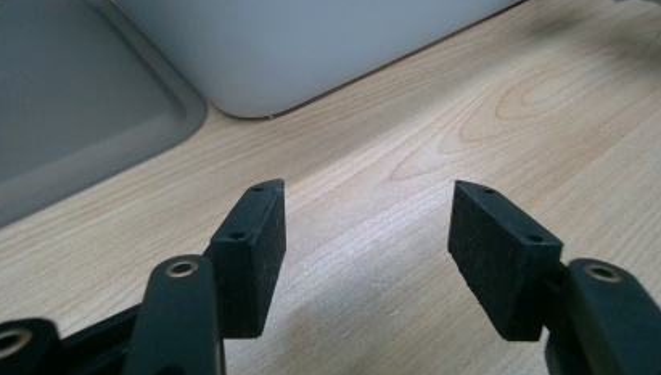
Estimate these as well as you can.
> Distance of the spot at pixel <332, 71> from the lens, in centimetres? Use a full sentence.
Looking through the camera, the spot at pixel <332, 71> is about 18.4 centimetres away.
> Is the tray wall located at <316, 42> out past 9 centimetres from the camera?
Yes
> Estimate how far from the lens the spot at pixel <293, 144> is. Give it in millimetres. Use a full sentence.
The depth of the spot at pixel <293, 144> is 171 millimetres.
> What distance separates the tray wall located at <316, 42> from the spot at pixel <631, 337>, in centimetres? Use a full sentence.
The actual distance between the tray wall located at <316, 42> and the spot at pixel <631, 337> is close to 15.6 centimetres.
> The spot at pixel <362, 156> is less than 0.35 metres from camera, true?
Yes
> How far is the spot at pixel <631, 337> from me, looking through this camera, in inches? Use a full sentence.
In this image, the depth of the spot at pixel <631, 337> is roughly 1.9 inches.
